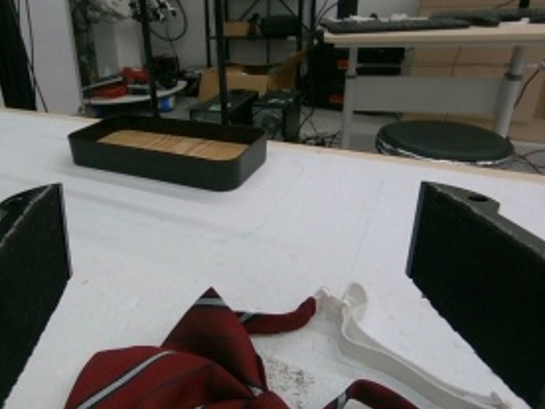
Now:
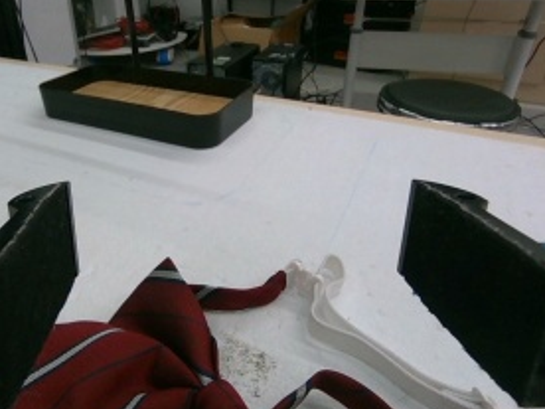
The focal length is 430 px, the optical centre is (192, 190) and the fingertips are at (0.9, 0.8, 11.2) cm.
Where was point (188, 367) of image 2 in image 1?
[239, 381]
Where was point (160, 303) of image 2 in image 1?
[208, 327]
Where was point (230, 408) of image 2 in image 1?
out of view
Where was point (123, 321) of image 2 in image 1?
[174, 344]
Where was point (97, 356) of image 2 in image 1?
[155, 375]
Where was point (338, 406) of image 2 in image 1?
out of view
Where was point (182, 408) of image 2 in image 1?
out of view
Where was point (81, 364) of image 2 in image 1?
[142, 383]
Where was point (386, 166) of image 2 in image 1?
[393, 204]
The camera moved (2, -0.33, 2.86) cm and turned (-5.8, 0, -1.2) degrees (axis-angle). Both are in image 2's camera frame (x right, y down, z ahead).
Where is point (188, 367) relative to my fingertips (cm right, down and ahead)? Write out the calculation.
Match in image 1: (239, 381)
Lens distortion: small
With the camera's turn undone = (239, 381) rotated by (5.8, 0, 1.2) degrees = (234, 332)
Disparity in x = 234 − 188 = 46 px
Pixels from centre = 234 − 192 = 42 px
Depth = (focal length × move right − pixels from centre × move ahead) ÷ disparity = (430 × 2 − 42 × 2.86) ÷ 46 = (860 − 120.12) ÷ 46 = 739.88 ÷ 46 = 16.1 cm
Right of the camera = (x − centre x) × depth ÷ focal length = (188 − 192) × 16.1 ÷ 430 = -0.1 cm
Down from the camera = (y − centre y) × depth ÷ focal length = (367 − 190) × 16.1 ÷ 430 = 6.6 cm
Offset = (right, down, depth) − fingertips = (-0.1, 6.6, 16.1) − (0.9, 0.8, 11.2) = (-1.0, 5.8, 4.9) cm
If I closed now, would that point be between the fingertips? no
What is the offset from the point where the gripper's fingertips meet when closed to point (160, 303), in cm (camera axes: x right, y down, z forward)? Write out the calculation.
Match in image 1: (208, 327)
Lens distortion: small
With the camera's turn undone = (208, 327) rotated by (5.8, 0, 1.2) degrees = (205, 281)
Disparity in x = 205 − 160 = 45 px
Pixels from centre = 205 − 192 = 13 px
Depth = (focal length × move right − pixels from centre × move ahead) ÷ disparity = (430 × 2 − 13 × 2.86) ÷ 45 = (860 − 37.18) ÷ 45 = 822.82 ÷ 45 = 18.3 cm
Right of the camera = (x − centre x) × depth ÷ focal length = (160 − 192) × 18.3 ÷ 430 = -1.4 cm
Down from the camera = (y − centre y) × depth ÷ focal length = (303 − 190) × 18.3 ÷ 430 = 4.8 cm
Offset = (right, down, depth) − fingertips = (-1.4, 4.8, 18.3) − (0.9, 0.8, 11.2) = (-2.3, 4.0, 7.1) cm
If I closed now, would that point be between the fingertips? no
